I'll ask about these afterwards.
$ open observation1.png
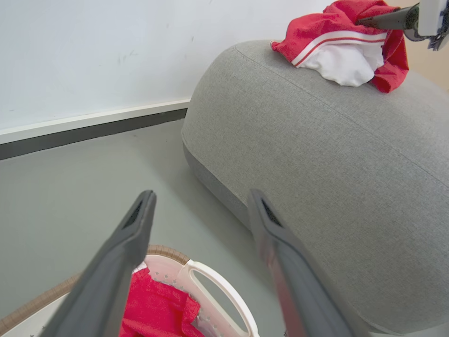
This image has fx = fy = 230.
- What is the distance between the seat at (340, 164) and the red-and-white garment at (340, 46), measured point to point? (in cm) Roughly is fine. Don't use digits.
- Eighteen centimetres.
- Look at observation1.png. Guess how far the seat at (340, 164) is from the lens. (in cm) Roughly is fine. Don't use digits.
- Thirty-three centimetres.
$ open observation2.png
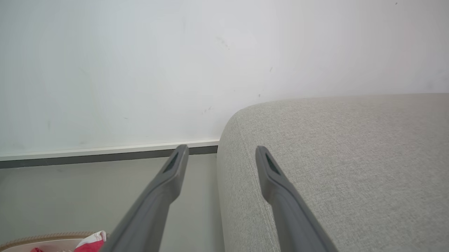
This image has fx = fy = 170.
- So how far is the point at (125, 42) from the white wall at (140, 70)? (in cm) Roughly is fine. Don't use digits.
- Eight centimetres.
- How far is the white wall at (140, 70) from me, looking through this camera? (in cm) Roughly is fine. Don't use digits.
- Fifty-two centimetres.
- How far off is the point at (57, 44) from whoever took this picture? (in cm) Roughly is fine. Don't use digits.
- Forty-five centimetres.
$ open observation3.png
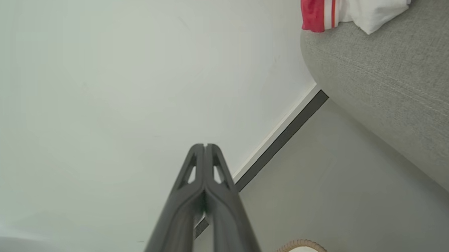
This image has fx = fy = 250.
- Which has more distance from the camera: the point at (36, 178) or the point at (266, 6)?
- The point at (36, 178).
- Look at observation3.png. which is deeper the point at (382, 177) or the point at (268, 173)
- The point at (268, 173).
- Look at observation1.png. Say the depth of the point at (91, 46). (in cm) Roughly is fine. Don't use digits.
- Forty-three centimetres.
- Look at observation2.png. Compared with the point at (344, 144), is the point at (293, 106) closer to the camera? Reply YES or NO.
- NO.
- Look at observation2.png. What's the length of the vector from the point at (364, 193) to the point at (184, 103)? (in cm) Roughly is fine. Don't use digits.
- Fifty-four centimetres.
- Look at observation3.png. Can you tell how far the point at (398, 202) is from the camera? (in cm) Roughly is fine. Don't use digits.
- Forty-eight centimetres.
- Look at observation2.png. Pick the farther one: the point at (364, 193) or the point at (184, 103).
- The point at (184, 103).
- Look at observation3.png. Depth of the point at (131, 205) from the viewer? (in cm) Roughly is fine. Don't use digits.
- Eighty-five centimetres.
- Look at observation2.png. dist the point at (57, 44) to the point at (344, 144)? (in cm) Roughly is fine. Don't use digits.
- Seventy-one centimetres.
